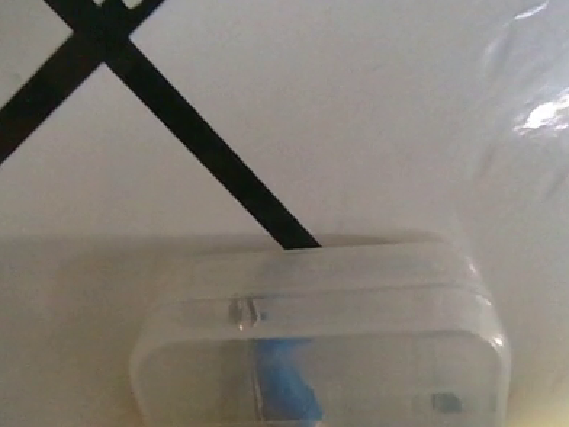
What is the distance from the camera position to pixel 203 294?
66 millimetres

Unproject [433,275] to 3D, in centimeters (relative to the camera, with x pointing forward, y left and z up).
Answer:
(6.4, -1.7, -0.7)

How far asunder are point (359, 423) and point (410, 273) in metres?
0.018

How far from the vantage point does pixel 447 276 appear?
6.4cm

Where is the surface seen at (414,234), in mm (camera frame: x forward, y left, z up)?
(70, -16, -3)

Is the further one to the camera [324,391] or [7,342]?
[7,342]

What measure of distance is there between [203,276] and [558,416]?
5.8 centimetres

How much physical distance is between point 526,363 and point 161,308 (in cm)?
5.1

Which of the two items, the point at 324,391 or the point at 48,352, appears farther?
the point at 48,352

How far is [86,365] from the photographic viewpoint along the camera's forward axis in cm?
8.4

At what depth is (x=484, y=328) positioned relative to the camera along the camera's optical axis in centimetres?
5.8

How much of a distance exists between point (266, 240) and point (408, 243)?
18 millimetres

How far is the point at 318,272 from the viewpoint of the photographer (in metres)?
0.067

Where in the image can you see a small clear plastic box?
(322,404)

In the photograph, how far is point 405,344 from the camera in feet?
0.193

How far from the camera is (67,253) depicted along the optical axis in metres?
0.075

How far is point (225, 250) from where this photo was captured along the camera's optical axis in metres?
0.073
